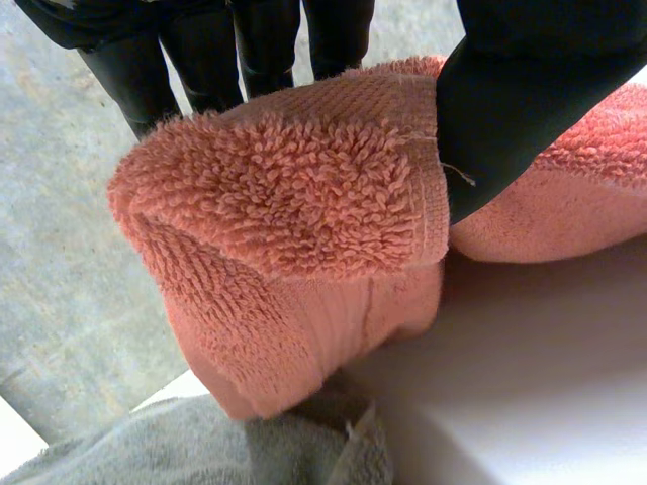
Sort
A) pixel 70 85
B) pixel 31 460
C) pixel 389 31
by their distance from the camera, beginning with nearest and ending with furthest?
pixel 31 460
pixel 70 85
pixel 389 31

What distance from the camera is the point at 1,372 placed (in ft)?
1.726

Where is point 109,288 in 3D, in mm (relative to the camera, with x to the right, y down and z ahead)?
(-302, 60, 554)

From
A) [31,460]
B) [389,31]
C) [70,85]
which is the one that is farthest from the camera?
[389,31]

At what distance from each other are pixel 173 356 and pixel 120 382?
0.262 ft

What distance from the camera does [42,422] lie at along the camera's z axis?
0.544 meters

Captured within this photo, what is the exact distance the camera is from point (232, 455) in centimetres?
18.8

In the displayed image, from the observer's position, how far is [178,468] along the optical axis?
18.0 cm

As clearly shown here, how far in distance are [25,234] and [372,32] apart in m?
0.584

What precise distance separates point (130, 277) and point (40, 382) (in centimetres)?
18.5

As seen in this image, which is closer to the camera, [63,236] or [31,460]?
[31,460]

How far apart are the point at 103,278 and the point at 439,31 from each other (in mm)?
656

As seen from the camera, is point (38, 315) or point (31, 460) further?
point (38, 315)

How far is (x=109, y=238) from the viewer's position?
549 mm

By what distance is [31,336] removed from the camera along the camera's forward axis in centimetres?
53.2

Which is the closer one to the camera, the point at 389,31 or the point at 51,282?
the point at 51,282

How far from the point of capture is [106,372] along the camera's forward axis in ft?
1.848

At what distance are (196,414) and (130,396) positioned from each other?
1.401 ft

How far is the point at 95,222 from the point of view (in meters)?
0.542

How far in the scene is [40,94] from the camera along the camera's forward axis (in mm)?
509

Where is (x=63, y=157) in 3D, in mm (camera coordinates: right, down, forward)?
(-348, -118, 523)

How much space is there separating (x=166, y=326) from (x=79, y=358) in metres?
0.121

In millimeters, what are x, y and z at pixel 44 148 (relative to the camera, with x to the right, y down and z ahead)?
(-367, -129, 516)
